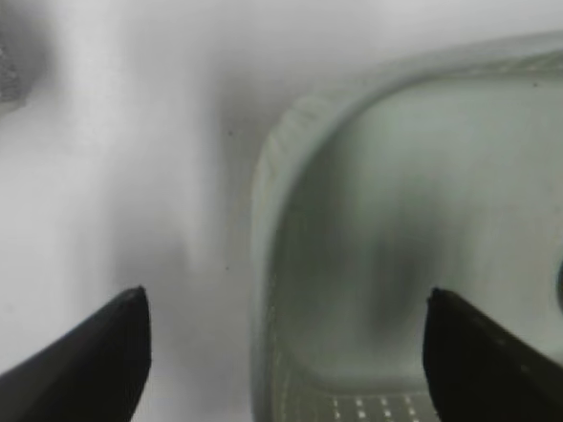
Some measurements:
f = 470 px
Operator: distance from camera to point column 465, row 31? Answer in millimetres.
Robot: 162 mm.
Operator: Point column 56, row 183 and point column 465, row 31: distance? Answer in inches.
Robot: 5.8 in.
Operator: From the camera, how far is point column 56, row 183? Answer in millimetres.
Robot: 153 mm.
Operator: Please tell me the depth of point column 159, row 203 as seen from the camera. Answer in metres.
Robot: 0.161 m.
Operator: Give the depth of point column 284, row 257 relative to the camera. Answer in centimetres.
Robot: 17.2 cm.
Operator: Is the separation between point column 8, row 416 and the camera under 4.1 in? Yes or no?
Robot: Yes.
